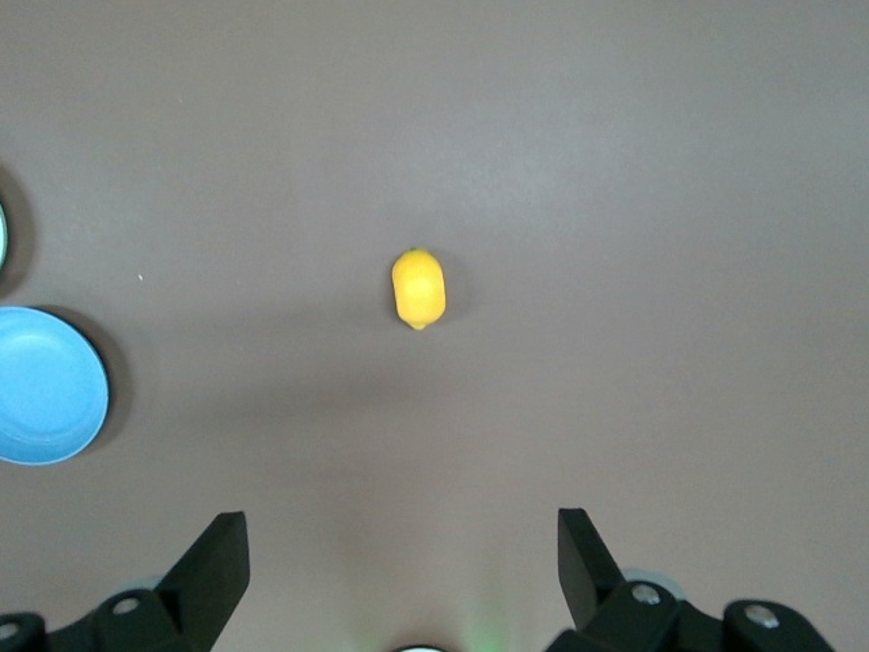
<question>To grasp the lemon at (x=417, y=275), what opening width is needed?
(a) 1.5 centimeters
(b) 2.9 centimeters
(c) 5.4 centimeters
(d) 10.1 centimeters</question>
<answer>c</answer>
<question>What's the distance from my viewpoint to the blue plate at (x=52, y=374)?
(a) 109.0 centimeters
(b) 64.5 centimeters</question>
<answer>b</answer>
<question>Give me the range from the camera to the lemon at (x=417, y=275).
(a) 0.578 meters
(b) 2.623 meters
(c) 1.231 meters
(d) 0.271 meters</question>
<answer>a</answer>
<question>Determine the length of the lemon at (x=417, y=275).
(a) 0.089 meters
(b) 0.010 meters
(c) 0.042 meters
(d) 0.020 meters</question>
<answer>a</answer>
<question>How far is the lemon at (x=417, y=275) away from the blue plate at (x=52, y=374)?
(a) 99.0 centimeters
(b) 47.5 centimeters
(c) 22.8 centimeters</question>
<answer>b</answer>
